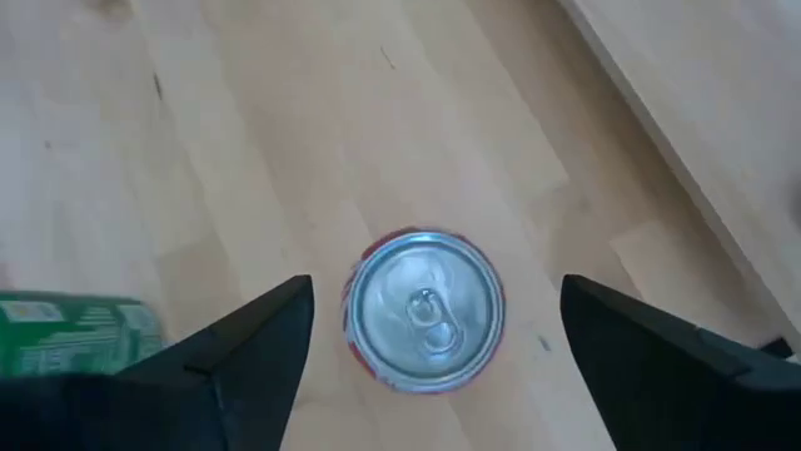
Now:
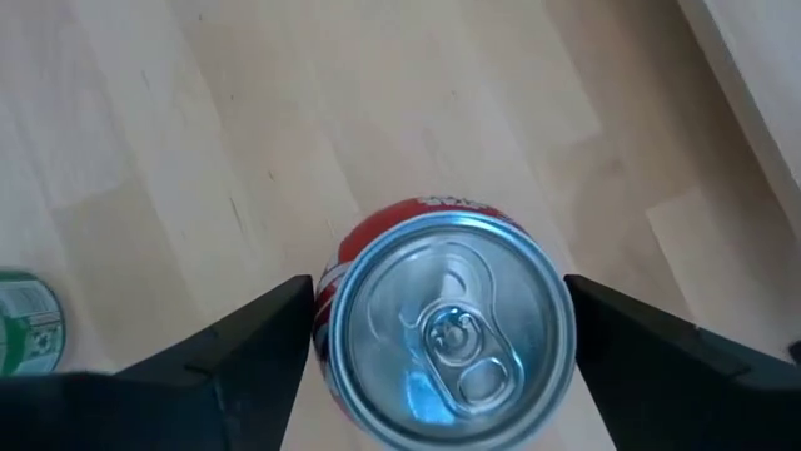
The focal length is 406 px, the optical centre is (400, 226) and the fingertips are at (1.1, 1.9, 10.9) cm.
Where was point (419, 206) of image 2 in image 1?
[401, 228]
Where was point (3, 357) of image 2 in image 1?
[127, 356]
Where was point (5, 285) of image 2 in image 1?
[123, 307]
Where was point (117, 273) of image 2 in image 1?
[197, 301]
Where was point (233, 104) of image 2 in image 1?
[282, 172]
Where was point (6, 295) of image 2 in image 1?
[127, 312]
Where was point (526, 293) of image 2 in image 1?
[471, 282]
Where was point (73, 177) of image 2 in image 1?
[167, 232]
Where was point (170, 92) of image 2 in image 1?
[238, 165]
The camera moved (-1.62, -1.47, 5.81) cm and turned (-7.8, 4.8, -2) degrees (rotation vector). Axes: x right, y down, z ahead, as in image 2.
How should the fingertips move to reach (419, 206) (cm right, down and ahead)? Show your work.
In image 1: (401, 228)
Lens distortion: small
With the camera's turn undone = (401, 228) rotated by (7.8, -4.8, 2) degrees = (368, 172)
Parallax in x = 368 − 419 = -51 px
Pixels from centre = 368 − 400 = -32 px
Depth = (focal length × move right − pixels from centre × move ahead) / parallax = (406 × (-1.62) − (-32) × 5.81) / (-51) = (-657.72 − (-185.92)) / (-51) = -471.8 / (-51) = 9.3 cm
Right of the camera = (x − centre x) × depth / focal length = (419 − 400) × 9.3 / 406 = 0.4 cm
Down from the camera = (y − centre y) × depth / focal length = (206 − 226) × 9.3 / 406 = -0.5 cm
Offset = (right, down, depth) − fingertips = (0.4, -0.5, 9.3) − (1.1, 1.9, 10.9) = (-0.7, -2.4, -1.6) cm
Is that point where the fingertips would close? no
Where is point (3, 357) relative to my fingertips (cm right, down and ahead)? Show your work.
In image 1: (127, 356)
Lens distortion: small
With the camera's turn undone = (127, 356) rotated by (7.8, -4.8, 2) degrees = (81, 293)
Parallax in x = 81 − 3 = 78 px
Pixels from centre = 81 − 400 = -319 px
Depth = (focal length × move right − pixels from centre × move ahead) / parallax = (406 × (-1.62) − (-319) × 5.81) / 78 = (-657.72 − (-1853.39)) / 78 = 1195.67 / 78 = 15.3 cm
Right of the camera ≈ -15.1 cm
Down from the camera ≈ 5.0 cm
Offset = (right, down, depth) − fingertips = (-15.1, 5.0, 15.3) − (1.1, 1.9, 10.9) = (-16.2, 3.1, 4.4) cm
Is that point where the fingertips would close? no
